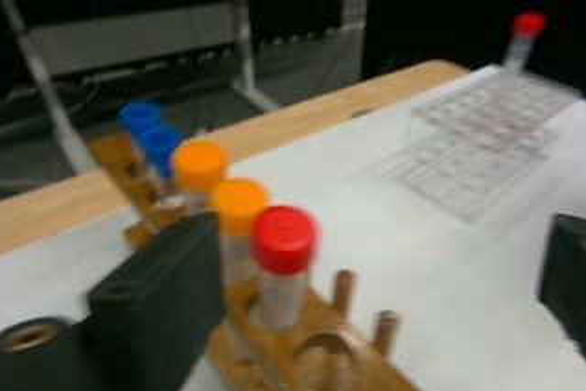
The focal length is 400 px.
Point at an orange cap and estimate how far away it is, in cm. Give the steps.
Position in the image: (240, 196)
Edge pixels: (210, 207), (266, 207)
Apparent span = 266 - 210 = 56 px
Real span: about 1.9 cm
Depth = focal length * real span / apparent span = 400 * 1.9 / 56 = 13.6 cm
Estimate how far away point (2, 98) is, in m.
1.681
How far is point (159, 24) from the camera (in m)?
1.474
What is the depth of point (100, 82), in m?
1.826
